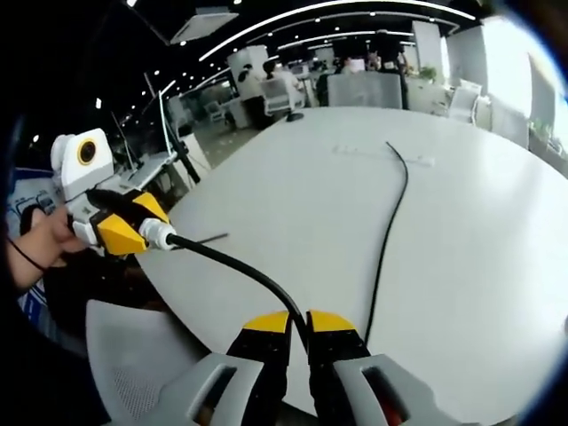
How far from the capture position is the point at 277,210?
411 mm

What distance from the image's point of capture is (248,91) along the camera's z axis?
2817mm

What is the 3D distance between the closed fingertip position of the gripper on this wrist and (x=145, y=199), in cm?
15.6

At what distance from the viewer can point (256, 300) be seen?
27.3 cm

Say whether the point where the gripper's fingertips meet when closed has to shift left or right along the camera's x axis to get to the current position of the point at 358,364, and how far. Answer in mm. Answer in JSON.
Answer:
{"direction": "right", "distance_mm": 19}

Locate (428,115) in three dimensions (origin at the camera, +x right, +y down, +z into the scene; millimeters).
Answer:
(707, -549, 673)

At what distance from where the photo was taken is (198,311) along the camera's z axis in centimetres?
27.7

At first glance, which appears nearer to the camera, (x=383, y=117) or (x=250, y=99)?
(x=383, y=117)

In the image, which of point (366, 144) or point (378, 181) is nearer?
point (378, 181)

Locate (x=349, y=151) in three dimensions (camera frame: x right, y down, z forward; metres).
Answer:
(0.173, -0.212, 0.527)

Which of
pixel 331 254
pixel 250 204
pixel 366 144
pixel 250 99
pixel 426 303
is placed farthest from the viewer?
pixel 250 99

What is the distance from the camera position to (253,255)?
1.118 ft

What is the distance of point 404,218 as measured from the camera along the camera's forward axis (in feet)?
1.02

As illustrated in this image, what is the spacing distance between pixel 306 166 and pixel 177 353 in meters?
0.54

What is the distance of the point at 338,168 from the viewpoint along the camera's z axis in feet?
1.55

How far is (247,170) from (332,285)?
468 mm

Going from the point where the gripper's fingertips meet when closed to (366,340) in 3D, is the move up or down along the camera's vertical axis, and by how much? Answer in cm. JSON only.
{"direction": "down", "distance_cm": 9.1}

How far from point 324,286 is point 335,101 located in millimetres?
1088

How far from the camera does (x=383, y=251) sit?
10.73 inches

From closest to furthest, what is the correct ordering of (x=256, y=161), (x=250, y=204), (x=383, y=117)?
(x=250, y=204) < (x=256, y=161) < (x=383, y=117)

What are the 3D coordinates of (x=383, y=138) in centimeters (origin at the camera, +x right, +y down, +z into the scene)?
(31.6, -28.8, 55.2)

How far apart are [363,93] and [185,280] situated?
1.18 m

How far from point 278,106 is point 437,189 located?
8.827 ft

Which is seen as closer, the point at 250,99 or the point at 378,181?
the point at 378,181

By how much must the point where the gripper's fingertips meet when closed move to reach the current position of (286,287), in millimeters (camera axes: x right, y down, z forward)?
(-14, 42, 153)

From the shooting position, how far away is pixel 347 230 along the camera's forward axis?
0.33 meters

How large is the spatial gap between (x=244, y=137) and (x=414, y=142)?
3317 millimetres
